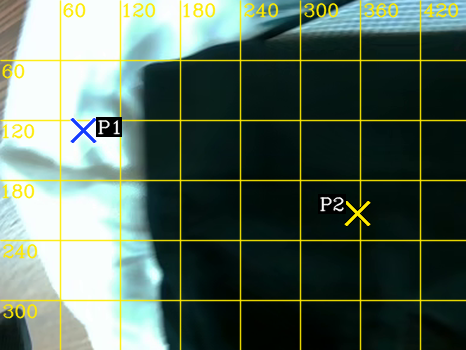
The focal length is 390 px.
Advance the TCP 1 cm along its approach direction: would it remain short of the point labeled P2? yes
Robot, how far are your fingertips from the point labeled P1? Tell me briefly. It's 8.3 cm.
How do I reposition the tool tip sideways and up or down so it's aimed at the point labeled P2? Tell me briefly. It needs 4.0 cm right and 1.7 cm up.
